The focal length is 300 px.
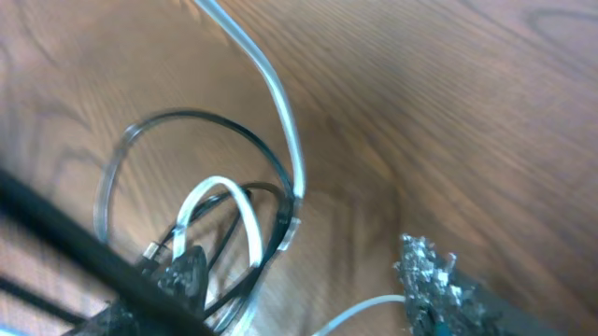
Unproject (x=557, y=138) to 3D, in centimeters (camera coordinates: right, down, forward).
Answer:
(20.9, -2.2, 24.0)

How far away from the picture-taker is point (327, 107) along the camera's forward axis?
0.956 ft

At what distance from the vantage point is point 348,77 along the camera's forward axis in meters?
0.306

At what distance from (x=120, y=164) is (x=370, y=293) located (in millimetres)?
257

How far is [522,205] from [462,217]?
0.044 metres

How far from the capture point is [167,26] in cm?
40.2

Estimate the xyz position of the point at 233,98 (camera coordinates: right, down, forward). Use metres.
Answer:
(-0.066, -0.071, 0.316)

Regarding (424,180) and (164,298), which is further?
(424,180)

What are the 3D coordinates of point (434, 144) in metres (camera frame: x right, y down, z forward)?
(0.117, -0.019, 0.254)

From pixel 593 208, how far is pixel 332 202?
18.2cm

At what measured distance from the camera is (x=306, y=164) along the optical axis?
0.865ft

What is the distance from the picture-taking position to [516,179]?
22.9 cm

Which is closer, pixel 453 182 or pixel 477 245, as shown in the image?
pixel 477 245

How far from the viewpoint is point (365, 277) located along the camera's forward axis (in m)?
0.212

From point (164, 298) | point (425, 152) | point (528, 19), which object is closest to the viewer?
point (164, 298)

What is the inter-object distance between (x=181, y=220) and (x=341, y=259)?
136mm

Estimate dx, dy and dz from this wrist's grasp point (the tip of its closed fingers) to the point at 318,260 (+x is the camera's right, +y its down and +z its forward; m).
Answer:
(0.016, 0.034, 0.128)

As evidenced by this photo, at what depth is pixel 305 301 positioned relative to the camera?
21.0cm

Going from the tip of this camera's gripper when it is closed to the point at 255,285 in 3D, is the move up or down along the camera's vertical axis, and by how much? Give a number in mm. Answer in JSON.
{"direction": "down", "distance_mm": 52}

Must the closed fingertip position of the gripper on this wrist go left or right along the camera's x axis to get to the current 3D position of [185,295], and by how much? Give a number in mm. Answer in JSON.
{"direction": "left", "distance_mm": 26}

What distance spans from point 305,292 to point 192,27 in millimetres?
353

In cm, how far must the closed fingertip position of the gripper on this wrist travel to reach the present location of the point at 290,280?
13.3

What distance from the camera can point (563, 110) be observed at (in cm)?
25.1

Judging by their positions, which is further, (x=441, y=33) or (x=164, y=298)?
(x=441, y=33)

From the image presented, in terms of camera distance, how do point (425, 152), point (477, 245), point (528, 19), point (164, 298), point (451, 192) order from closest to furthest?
point (164, 298) < point (477, 245) < point (451, 192) < point (425, 152) < point (528, 19)

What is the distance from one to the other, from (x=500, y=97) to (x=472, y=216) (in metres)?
0.120

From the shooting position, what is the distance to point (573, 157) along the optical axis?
0.755 ft
